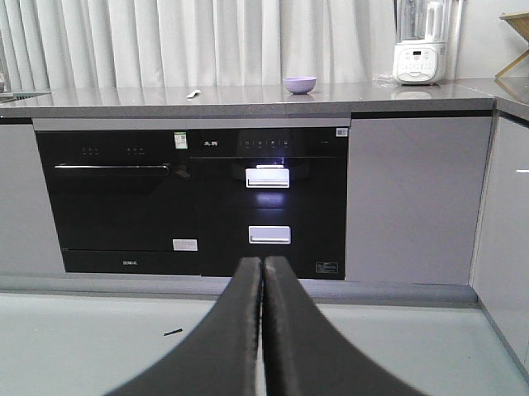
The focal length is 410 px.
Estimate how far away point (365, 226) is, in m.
1.529
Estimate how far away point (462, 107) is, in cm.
133.3
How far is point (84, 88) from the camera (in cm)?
208.8
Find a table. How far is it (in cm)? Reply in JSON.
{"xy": [397, 101], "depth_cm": 135.0}
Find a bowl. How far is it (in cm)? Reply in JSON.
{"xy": [299, 83], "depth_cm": 154.5}
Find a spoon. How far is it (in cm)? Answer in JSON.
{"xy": [194, 94], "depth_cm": 168.2}
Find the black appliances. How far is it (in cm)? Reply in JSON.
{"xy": [116, 206], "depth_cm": 161.5}
